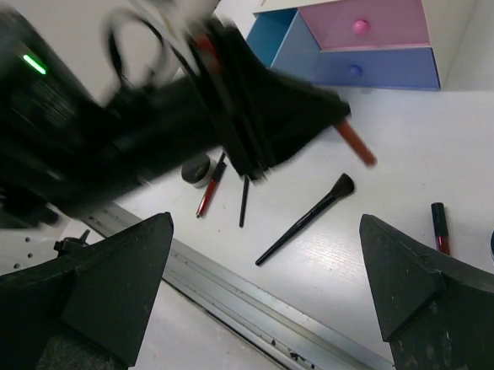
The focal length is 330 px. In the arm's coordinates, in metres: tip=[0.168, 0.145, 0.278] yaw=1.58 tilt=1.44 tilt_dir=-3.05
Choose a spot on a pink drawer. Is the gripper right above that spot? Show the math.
Pink drawer: pixel (383, 19)
Spot straight below the gripper: (409, 311)
Gap right in the picture ≈ 0.060 m, ignoring height (the point only appears left of the landing spot because of the viewpoint)
Gap up in the picture ≈ 0.283 m
Picture right, in the arm's axes = (cos(yaw), sin(yaw)) = (cos(1.58), sin(1.58)) = (-0.009, 1.000)
Picture up, in the arm's axes = (-sin(yaw), cos(yaw)) = (-1.000, -0.009)
Move = gap right * picture right + gap up * picture up = 0.060 * (-0.009, 1.000) + 0.283 * (-1.000, -0.009) = (-0.284, 0.057) m
New position = tip + move = (0.168, 0.145) + (-0.284, 0.057) = (-0.116, 0.202) m
Length of the move = sqrt((-0.284)^2 + 0.057^2) = 0.290 m
Lined up (within 0.02 m)? 0.290 >= 0.02, so no
